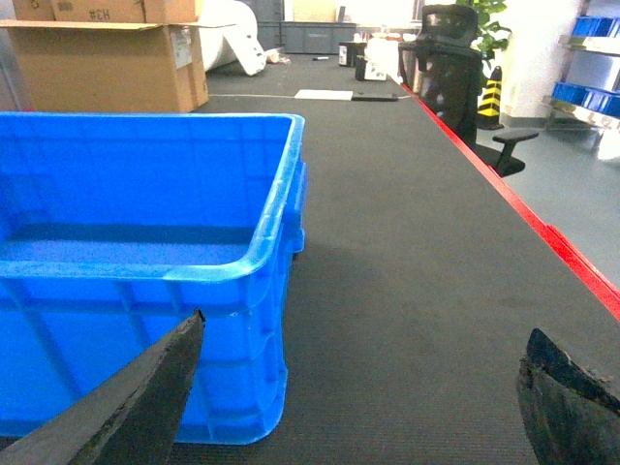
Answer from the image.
distance from the point at x=271, y=193 to the point at x=565, y=317? Measure in cm. Answer: 35.2cm
What depth does the camera see the point at x=197, y=150 at? Measure in cm. Answer: 48.9cm
Less than 58cm from the camera: is that where the point at x=348, y=391 is? Answer: Yes
Next, the distance between the point at x=28, y=431 and the point at x=197, y=150. Measure in cm. Answer: 33.3cm
depth of the point at x=565, y=317
Measure in cm. Answer: 41.8cm
Tell me how far into the scene the point at x=457, y=86 sits, measured from the camera. Measure in cm. Answer: 156.3cm
When you look at this picture and think about how far things are from the camera, which would you say is nearer, the point at x=28, y=431 or the point at x=419, y=102? Answer: The point at x=28, y=431
What depth does the camera see the point at x=271, y=193 at? Measure in cm. Answer: 28.7cm
